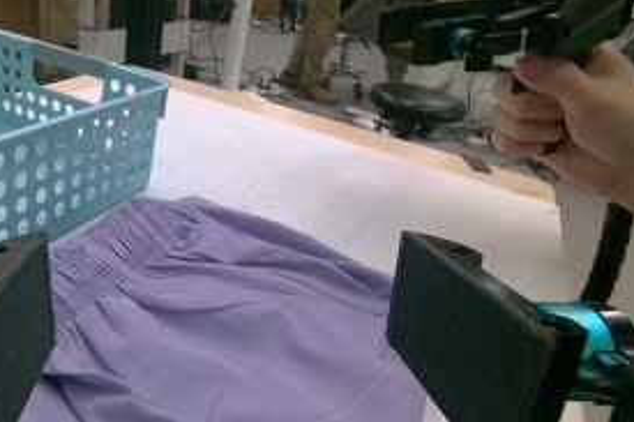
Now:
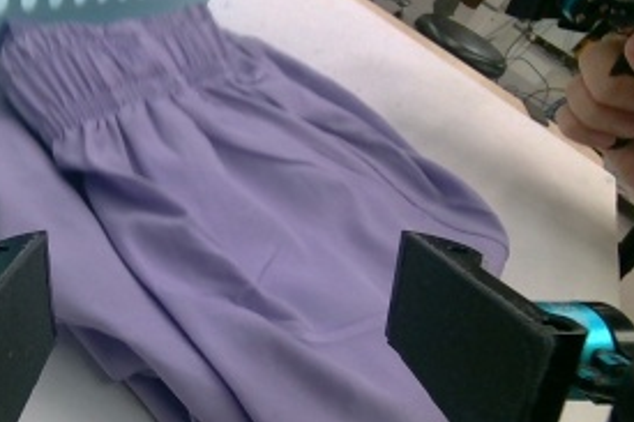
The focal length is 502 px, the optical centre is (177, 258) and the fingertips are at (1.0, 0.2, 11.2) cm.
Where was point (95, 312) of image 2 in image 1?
out of view
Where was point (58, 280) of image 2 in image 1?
out of view
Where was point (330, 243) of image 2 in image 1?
[272, 365]
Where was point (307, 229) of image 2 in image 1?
[252, 360]
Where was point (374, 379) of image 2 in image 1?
out of view
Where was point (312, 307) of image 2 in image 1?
out of view
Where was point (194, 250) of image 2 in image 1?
[143, 417]
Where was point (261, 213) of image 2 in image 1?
[206, 361]
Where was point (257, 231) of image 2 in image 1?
[202, 379]
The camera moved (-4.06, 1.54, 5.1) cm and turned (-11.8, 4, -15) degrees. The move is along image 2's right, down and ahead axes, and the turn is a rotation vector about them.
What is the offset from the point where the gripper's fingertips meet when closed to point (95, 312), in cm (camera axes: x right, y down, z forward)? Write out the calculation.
Same point in image 1: out of view, so can't triangulate
Depth ≈ 12.1 cm
Right of the camera = (x - centre x) · depth / focal length = (95 - 177) · 12.1 / 502 = -2.0 cm
Down from the camera = (y - centre y) · depth / focal length = (312 - 258) · 12.1 / 502 = 1.3 cm
From the fingertips = (right, down, depth) - fingertips = (-2.0, 1.3, 12.1) - (1.0, 0.2, 11.2) = (-3.0, 1.1, 0.9) cm
Would the fingertips close on that exact spot? maybe
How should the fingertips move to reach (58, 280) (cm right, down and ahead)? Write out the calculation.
Same point in image 1: out of view, so can't triangulate
Depth ≈ 12.5 cm
Right of the camera = (x - centre x) · depth / focal length = (58 - 177) · 12.5 / 502 = -3.0 cm
Down from the camera = (y - centre y) · depth / focal length = (280 - 258) · 12.5 / 502 = 0.5 cm
From the fingertips = (right, down, depth) - fingertips = (-3.0, 0.5, 12.5) - (1.0, 0.2, 11.2) = (-4.0, 0.3, 1.3) cm
Would the fingertips close on that exact spot? maybe
